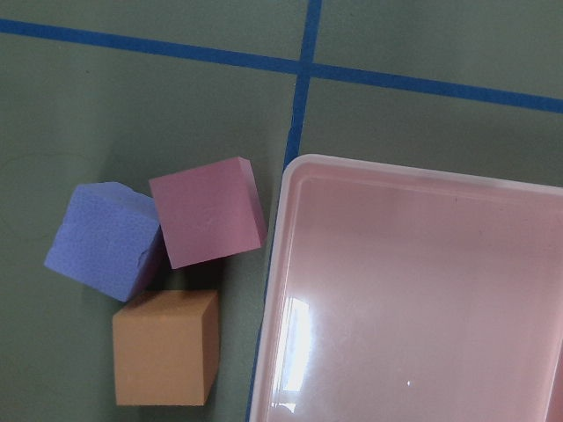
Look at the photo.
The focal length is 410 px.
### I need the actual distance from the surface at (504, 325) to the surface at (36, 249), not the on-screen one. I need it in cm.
37.6 cm.

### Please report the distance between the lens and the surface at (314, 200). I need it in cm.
31.3 cm.

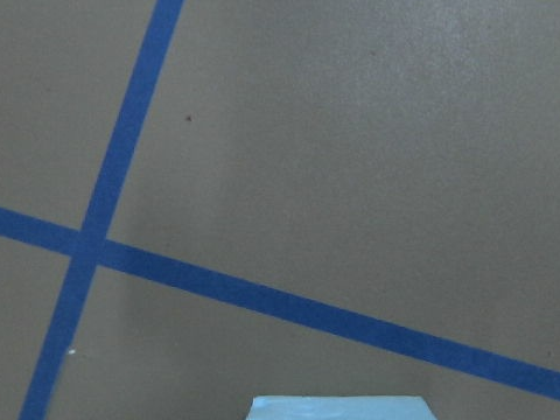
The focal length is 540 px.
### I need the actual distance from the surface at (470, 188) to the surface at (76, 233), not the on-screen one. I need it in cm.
14.6 cm.

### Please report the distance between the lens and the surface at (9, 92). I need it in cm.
20.7 cm.

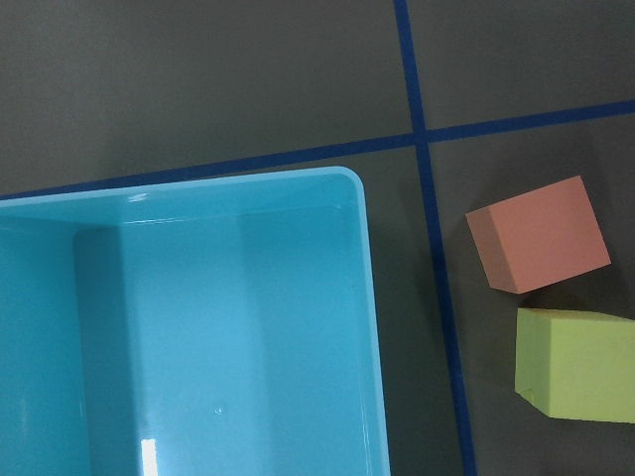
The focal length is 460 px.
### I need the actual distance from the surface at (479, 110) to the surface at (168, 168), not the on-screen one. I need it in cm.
25.1 cm.

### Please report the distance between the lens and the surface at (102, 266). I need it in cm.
37.1 cm.

